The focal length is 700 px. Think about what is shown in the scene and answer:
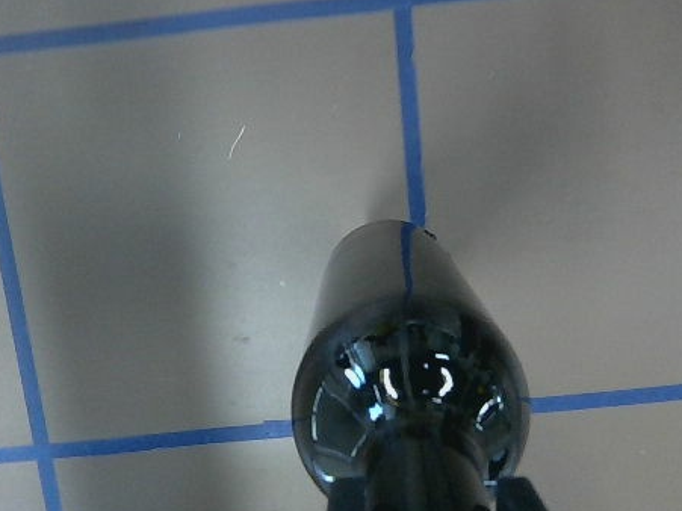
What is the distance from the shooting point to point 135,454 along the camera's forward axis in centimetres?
43.7

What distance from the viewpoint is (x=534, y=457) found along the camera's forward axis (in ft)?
1.378

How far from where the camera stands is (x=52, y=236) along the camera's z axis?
416 mm

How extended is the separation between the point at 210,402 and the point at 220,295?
0.067 metres

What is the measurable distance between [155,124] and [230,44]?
62mm

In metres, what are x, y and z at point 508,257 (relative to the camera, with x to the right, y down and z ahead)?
(0.097, 0.001, 0.399)

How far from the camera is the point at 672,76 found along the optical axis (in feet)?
1.229

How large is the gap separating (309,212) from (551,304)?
0.151 meters

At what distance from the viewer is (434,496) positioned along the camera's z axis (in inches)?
6.07

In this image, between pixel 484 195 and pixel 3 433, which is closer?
pixel 484 195

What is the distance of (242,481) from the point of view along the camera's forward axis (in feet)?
1.431

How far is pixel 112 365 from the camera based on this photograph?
1.404ft

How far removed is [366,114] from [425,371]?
0.228 metres

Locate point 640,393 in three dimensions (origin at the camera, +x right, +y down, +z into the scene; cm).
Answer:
(17.9, 8.3, 40.8)

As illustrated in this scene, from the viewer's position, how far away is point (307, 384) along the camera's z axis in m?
0.207

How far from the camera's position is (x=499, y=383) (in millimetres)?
196

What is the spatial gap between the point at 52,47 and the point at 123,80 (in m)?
0.042

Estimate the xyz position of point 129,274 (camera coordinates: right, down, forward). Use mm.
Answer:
(-123, 11, 417)

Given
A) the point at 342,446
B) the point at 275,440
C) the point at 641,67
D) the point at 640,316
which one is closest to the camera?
the point at 342,446

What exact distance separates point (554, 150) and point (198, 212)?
0.205m

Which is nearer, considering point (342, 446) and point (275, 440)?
point (342, 446)

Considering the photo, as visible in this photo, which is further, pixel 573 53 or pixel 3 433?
pixel 3 433

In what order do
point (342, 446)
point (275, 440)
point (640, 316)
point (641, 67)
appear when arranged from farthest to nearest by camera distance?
point (275, 440), point (640, 316), point (641, 67), point (342, 446)
